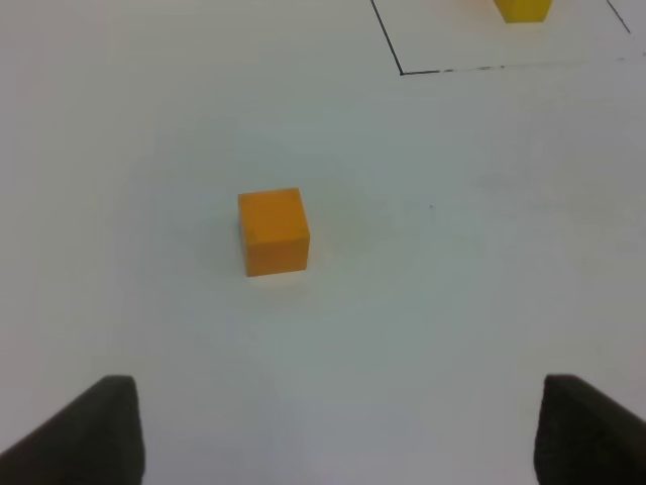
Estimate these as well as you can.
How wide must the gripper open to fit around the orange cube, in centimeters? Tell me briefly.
Something like 4.0 centimeters.

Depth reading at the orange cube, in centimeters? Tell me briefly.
About 37.1 centimeters from the camera.

